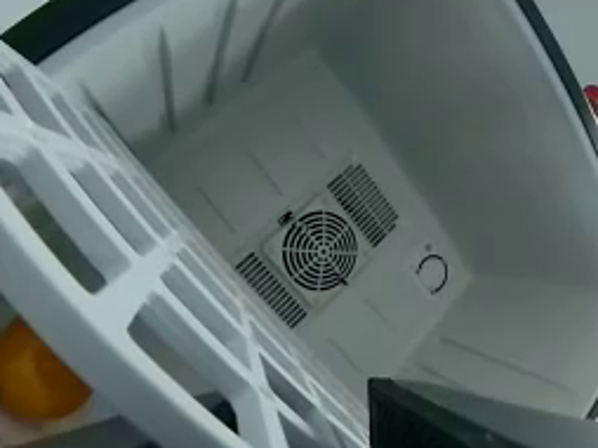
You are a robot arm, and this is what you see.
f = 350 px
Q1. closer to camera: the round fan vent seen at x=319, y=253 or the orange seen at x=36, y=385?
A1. orange

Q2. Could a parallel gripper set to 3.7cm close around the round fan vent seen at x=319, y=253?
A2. no

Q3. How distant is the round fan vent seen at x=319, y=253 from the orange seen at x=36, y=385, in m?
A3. 0.257

